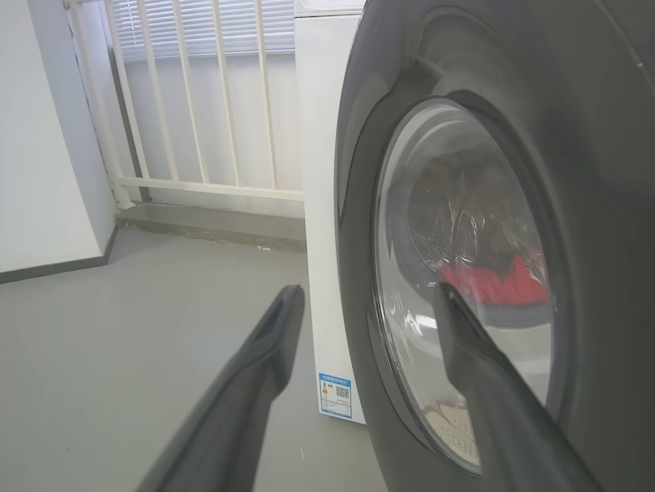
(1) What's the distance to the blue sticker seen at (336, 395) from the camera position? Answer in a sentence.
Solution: The depth is 0.64 m.
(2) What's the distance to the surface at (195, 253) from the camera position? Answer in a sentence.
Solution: The depth is 1.41 m.
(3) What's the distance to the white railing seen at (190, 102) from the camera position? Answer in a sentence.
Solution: The depth is 1.28 m.
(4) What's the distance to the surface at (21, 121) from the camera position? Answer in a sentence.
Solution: The depth is 1.10 m.
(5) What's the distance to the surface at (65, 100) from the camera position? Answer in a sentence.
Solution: The depth is 1.15 m.
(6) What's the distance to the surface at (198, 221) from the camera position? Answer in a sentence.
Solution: The depth is 1.52 m.
